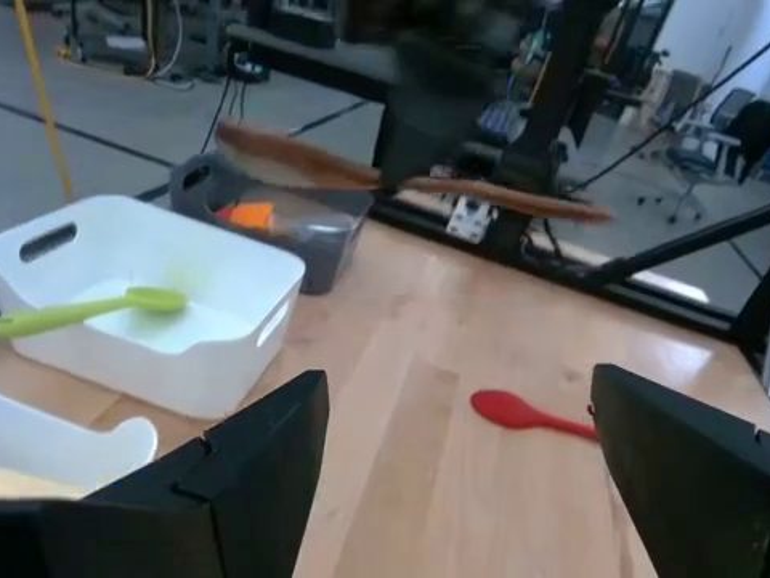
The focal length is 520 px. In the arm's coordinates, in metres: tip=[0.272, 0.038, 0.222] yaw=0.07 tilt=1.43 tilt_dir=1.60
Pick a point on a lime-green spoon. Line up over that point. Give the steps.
Lime-green spoon: at (24, 323)
Going straight down, the gripper lands: below the image
Offset right in the image ≈ -0.197 m
Offset up in the image ≈ 0.160 m
Image right, in the arm's axes = (cos(yaw), sin(yaw)) = (cos(0.07), sin(0.07)) = (0.998, 0.070)
Image up, in the arm's axes = (-sin(yaw), cos(yaw)) = (-0.070, 0.998)
Move = offset right · image right + offset up · image up = -0.197 · (0.998, 0.070) + 0.160 · (-0.070, 0.998) = (-0.208, 0.146) m
Goal = tip + move = (0.272, 0.038) + (-0.208, 0.146) = (0.064, 0.184) m
Distance to move = √((-0.208)² + 0.146²) = 0.254 m
Lined up before moving (within 0.02 m)? 0.254 ≥ 0.02, so no
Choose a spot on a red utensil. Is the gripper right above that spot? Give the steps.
Red utensil: at (502, 408)
Going straight down, the gripper lands: below the image
Offset right in the image ≈ 0.135 m
Offset up in the image ≈ 0.275 m
Image right, in the arm's axes = (cos(yaw), sin(yaw)) = (cos(0.07), sin(0.07)) = (0.998, 0.070)
Image up, in the arm's axes = (-sin(yaw), cos(yaw)) = (-0.070, 0.998)
Move = offset right · image right + offset up · image up = 0.135 · (0.998, 0.070) + 0.275 · (-0.070, 0.998) = (0.115, 0.284) m
Goal = tip + move = (0.272, 0.038) + (0.115, 0.284) = (0.387, 0.322) m
Distance to move = √(0.115² + 0.284²) = 0.306 m
Lined up (within 0.02 m)? 0.306 ≥ 0.02, so no
